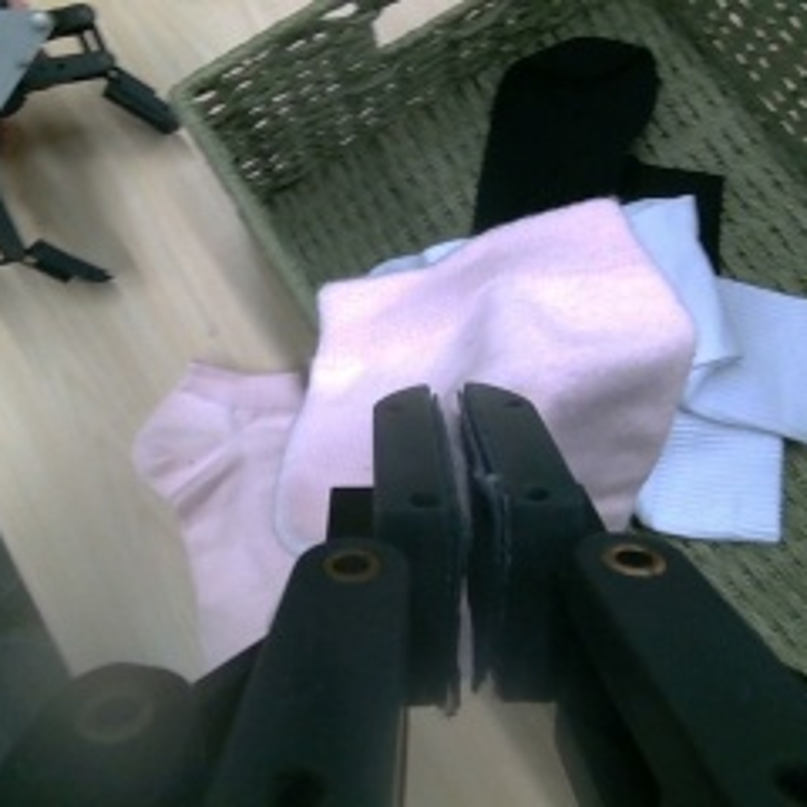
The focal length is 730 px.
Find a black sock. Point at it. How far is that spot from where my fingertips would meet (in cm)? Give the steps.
Where the fingertips would meet: pixel (439, 459), depth: about 11.2 cm
Black sock: pixel (573, 105), depth: about 36.6 cm
Ahead = object depth - fingertip depth = 36.6 - 11.2 = 25.4 cm
Right of the fingertips: about 8.8 cm
Down from the fingertips: about -15.9 cm
Straight-line distance = sqrt(ahead^2 + right^2 + down^2) = sqrt(25.4^2 + 8.8^2 + (-15.9)^2) = 31.2 cm
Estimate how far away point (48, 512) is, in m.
0.381
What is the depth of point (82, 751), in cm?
5.2
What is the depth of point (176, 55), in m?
0.413
